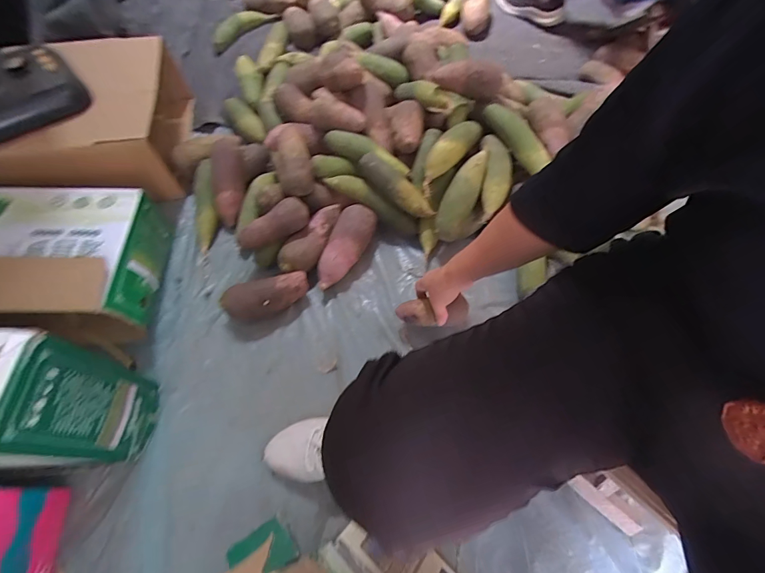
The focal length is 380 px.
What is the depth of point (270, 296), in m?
0.69
